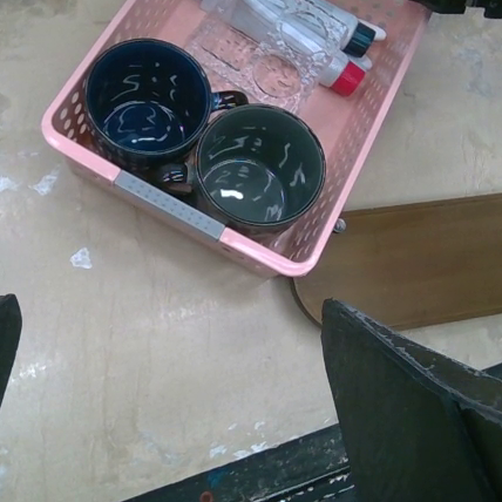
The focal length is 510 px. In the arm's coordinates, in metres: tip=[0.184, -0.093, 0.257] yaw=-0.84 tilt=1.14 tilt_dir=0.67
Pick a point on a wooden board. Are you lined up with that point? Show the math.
Wooden board: at (441, 262)
Where the gripper would land if lowered straight down: (144, 352)
Gap right in the picture ~ 0.241 m
Gap up in the picture ~ 0.071 m
Picture right, in the arm's axes = (cos(yaw), sin(yaw)) = (cos(-0.84), sin(-0.84)) = (0.667, -0.745)
Picture up, in the arm's axes = (-sin(yaw), cos(yaw)) = (0.745, 0.667)
Move = gap right * picture right + gap up * picture up = 0.241 * (0.667, -0.745) + 0.071 * (0.745, 0.667) = (0.214, -0.132) m
Target = tip + move = (0.184, -0.093) + (0.214, -0.132) = (0.398, -0.225) m
Length of the move = sqrt(0.214**2 + (-0.132)**2) = 0.251 m
Lined up (within 0.02 m)? 0.251 >= 0.02, so no
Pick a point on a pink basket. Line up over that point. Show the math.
Pink basket: at (161, 13)
Where the gripper would land if lowered straight down: (144, 352)
Gap right in the picture ~ 0.005 m
Gap up in the picture ~ 0.286 m
Picture right, in the arm's axes = (cos(yaw), sin(yaw)) = (cos(-0.84), sin(-0.84)) = (0.667, -0.745)
Picture up, in the arm's axes = (-sin(yaw), cos(yaw)) = (0.745, 0.667)
Move = gap right * picture right + gap up * picture up = 0.005 * (0.667, -0.745) + 0.286 * (0.745, 0.667) = (0.216, 0.187) m
Target = tip + move = (0.184, -0.093) + (0.216, 0.187) = (0.400, 0.094) m
Length of the move = sqrt(0.216**2 + 0.187**2) = 0.286 m
Already lined up (within 0.02 m)? 0.286 >= 0.02, so no
